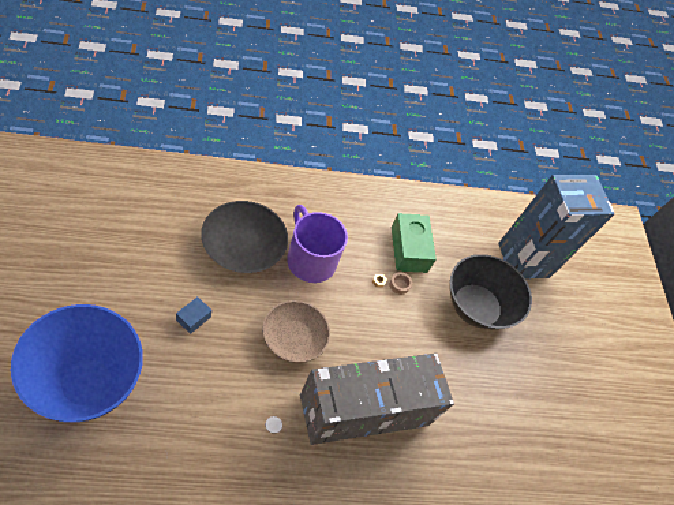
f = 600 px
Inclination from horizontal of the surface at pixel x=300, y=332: 1 deg
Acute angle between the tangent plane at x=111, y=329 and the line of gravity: 26 deg
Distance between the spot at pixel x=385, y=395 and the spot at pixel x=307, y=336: 17.4 centimetres
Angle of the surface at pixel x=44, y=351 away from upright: 31 deg
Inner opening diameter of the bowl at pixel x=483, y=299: 12.5 centimetres
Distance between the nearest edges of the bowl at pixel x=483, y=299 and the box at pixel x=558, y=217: 2.1 centimetres
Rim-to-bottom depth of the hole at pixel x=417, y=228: 0.6 centimetres
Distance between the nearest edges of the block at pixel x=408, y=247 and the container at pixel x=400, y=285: 1.1 centimetres
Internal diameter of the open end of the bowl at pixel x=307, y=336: 9.5 centimetres
